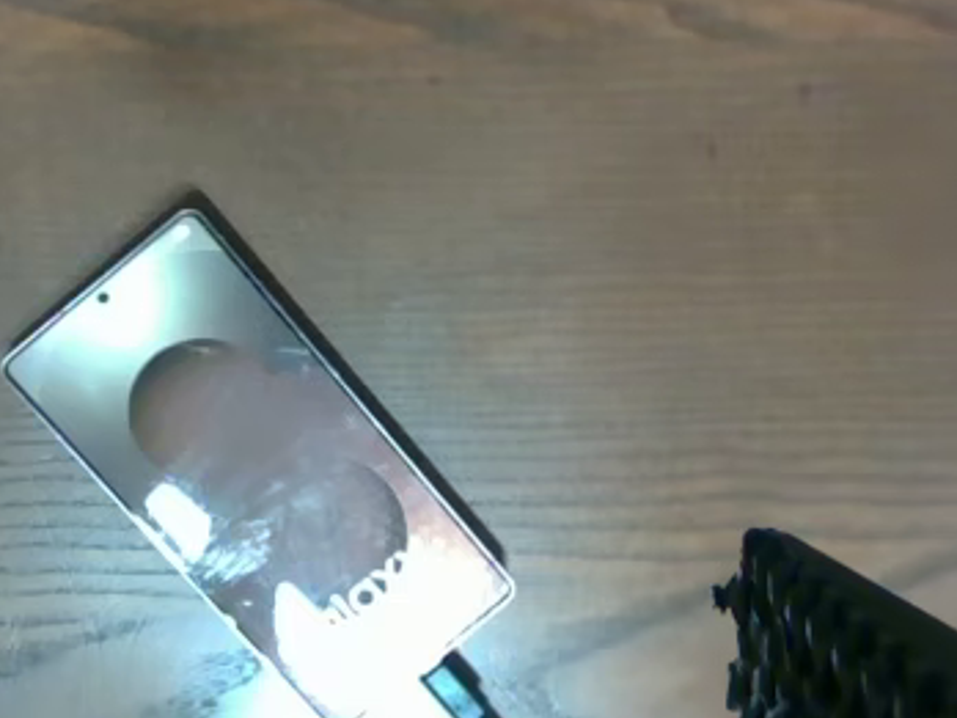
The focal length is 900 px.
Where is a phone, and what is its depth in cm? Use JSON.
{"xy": [191, 392], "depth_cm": 27.2}
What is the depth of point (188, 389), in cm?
27.2
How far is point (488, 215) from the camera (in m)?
0.288
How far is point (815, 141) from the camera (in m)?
0.299
